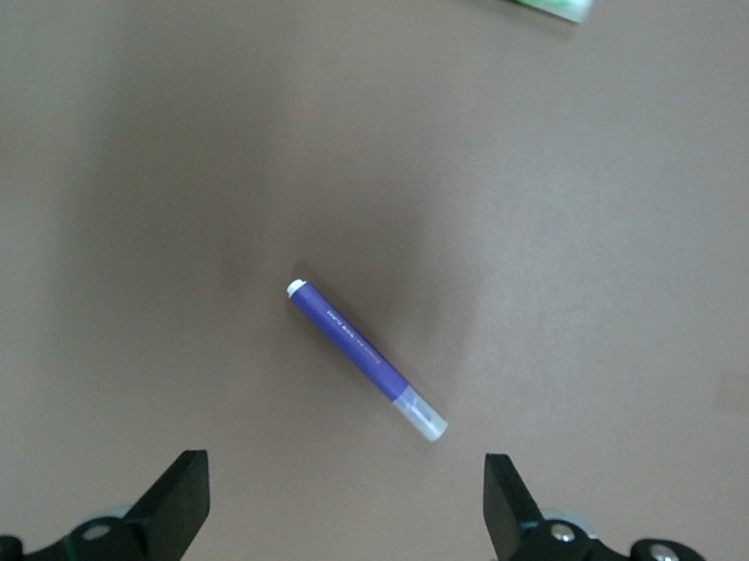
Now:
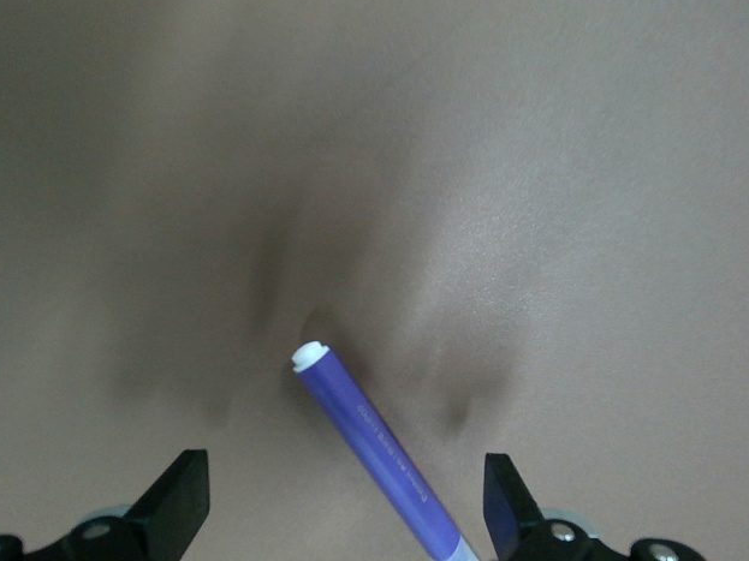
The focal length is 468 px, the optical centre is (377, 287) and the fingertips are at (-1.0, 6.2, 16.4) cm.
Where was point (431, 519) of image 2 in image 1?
[382, 373]
